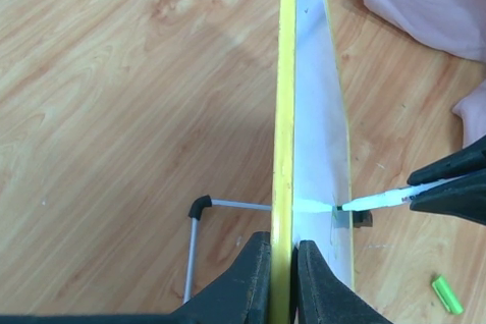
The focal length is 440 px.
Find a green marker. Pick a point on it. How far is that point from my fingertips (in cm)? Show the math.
Where the fingertips would meet: at (283, 245), depth ~ 14.9 cm
Green marker: at (444, 292), depth ~ 43.7 cm
Ahead = object depth - fingertip depth = 43.7 - 14.9 = 28.8 cm
Right of the fingertips ~ 15.9 cm
Down from the fingertips ~ 8.3 cm
Straight-line distance = sqrt(ahead**2 + right**2 + down**2) = sqrt(28.8**2 + 15.9**2 + 8.3**2) = 33.9 cm
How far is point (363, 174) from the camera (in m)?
0.465
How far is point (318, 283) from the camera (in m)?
0.099
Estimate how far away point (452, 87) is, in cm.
55.6
